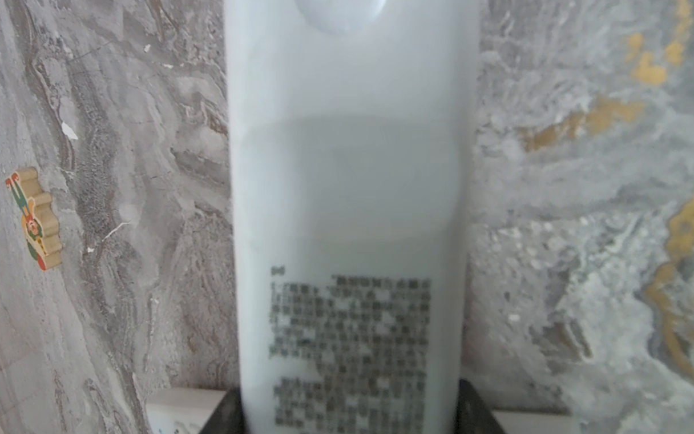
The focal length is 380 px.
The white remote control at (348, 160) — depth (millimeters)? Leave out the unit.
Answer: 71
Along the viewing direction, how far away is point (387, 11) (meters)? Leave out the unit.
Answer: 0.06
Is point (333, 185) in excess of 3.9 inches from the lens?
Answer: no
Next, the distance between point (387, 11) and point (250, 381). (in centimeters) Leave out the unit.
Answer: 7
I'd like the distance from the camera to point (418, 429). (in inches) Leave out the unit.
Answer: 3
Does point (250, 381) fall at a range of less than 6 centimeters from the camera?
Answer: no
